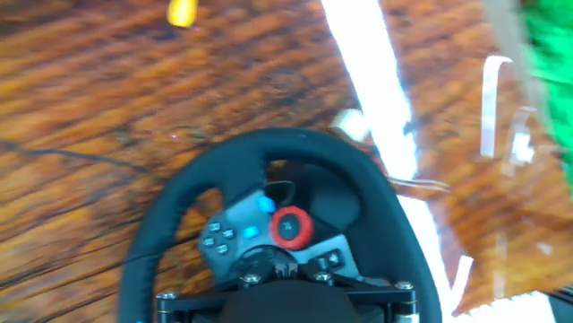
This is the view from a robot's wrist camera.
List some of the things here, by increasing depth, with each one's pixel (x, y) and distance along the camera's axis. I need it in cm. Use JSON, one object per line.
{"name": "small white block", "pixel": [350, 125], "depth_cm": 51.6}
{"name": "white plastic strip", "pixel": [492, 65], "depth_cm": 51.8}

